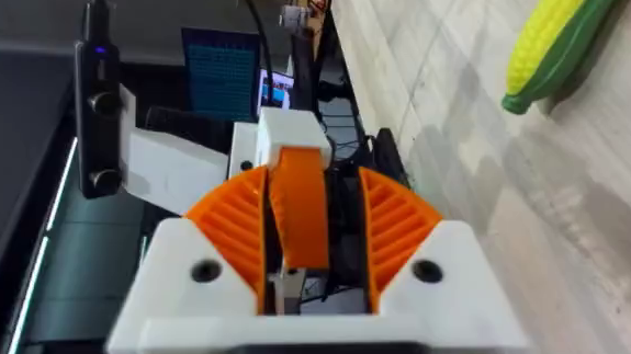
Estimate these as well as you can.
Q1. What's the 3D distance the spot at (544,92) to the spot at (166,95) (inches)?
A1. approx 143.2 in

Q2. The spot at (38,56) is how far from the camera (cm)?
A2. 323.0 cm.

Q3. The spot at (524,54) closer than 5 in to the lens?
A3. nope

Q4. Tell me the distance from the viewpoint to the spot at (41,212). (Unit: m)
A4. That's 2.684 m.

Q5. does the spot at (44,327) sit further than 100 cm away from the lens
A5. yep

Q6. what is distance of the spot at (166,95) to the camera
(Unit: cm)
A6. I'd say 349.5 cm.

